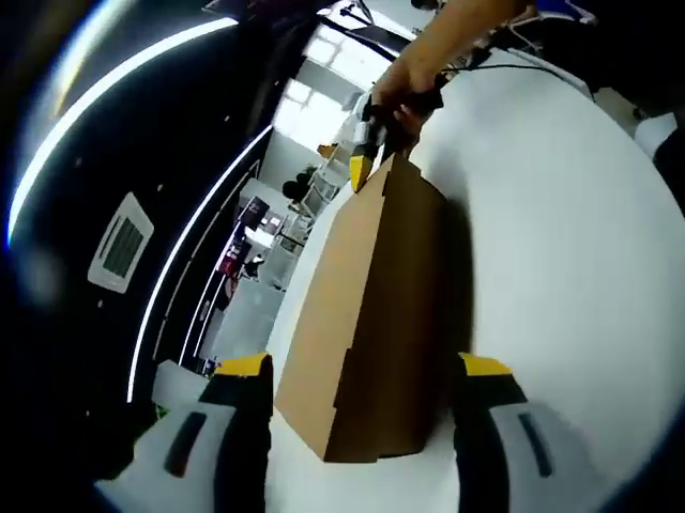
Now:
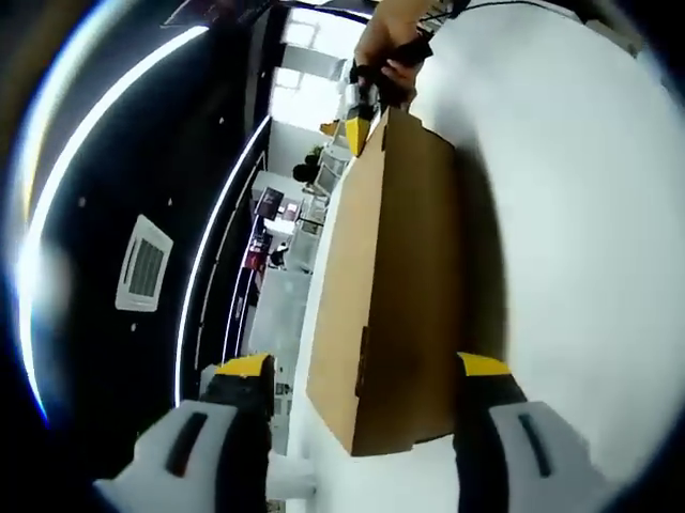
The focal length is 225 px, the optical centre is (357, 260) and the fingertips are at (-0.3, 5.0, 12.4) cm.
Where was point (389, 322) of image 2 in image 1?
[369, 346]
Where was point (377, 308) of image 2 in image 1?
[360, 333]
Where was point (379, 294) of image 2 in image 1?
[363, 323]
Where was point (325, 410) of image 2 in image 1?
[294, 422]
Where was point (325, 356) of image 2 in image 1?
[301, 368]
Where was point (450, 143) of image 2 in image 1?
[441, 194]
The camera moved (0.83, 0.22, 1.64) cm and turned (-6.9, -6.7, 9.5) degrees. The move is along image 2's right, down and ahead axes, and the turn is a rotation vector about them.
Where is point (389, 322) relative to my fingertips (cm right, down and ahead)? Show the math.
Same point in image 1: (369, 346)
Lens distortion: too large to triangulate
Depth by eye ~ 13.3 cm
Right of the camera ~ 2.0 cm
Down from the camera ~ 3.8 cm
Offset = (right, down, depth) - fingertips = (2.0, 3.8, 13.3) - (-0.3, 5.0, 12.4) = (2.3, -1.2, 0.9) cm
If I closed now, would that point be between the fingertips? maybe
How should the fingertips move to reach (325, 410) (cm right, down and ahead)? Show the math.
Same point in image 1: (294, 422)
Lens distortion: too large to triangulate
Depth by eye ~ 15.3 cm
Right of the camera ~ -2.6 cm
Down from the camera ~ 12.4 cm
Offset = (right, down, depth) - fingertips = (-2.6, 12.4, 15.3) - (-0.3, 5.0, 12.4) = (-2.3, 7.4, 2.9) cm
If I closed now, would that point be between the fingertips? no
